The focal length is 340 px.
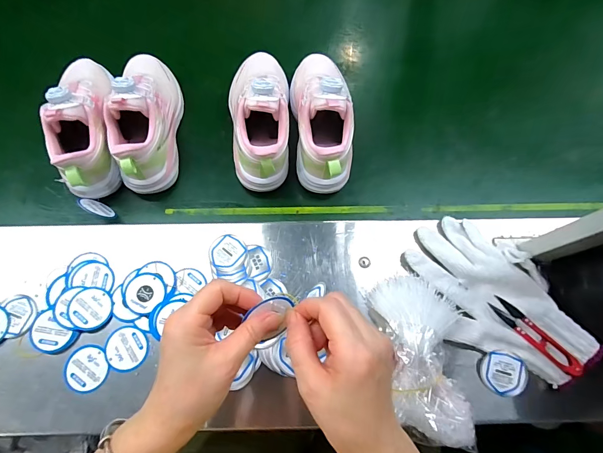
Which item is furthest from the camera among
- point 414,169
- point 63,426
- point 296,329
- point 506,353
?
point 414,169

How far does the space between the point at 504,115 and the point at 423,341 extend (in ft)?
1.368

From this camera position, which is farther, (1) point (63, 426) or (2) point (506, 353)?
(2) point (506, 353)

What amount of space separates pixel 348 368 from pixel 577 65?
767 millimetres

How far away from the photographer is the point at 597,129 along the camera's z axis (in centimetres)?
58.8

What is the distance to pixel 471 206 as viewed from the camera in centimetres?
50.9

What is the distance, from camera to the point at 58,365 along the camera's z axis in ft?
1.187

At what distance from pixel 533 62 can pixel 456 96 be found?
0.690 ft

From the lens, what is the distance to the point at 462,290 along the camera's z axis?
0.429m

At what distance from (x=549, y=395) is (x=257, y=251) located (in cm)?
36.7

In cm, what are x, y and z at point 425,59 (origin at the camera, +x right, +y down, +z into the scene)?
(21.0, -28.5, 60.5)

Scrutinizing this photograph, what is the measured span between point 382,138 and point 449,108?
0.127 m

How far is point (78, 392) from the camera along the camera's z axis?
13.93 inches

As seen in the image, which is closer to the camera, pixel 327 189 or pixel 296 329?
pixel 296 329

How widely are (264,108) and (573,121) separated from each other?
514 mm

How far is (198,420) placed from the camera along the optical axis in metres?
0.233

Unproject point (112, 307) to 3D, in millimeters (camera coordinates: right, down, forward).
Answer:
(-226, 96, 390)

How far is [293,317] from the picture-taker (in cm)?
26.9

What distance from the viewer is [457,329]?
0.409 metres

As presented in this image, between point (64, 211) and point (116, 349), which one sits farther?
point (64, 211)

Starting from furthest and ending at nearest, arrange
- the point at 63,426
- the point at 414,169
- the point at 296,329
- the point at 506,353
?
the point at 414,169 → the point at 506,353 → the point at 63,426 → the point at 296,329

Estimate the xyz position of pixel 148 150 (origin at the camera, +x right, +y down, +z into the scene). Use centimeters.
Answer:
(-19.2, -9.5, 41.1)

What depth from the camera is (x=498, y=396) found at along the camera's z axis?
399mm
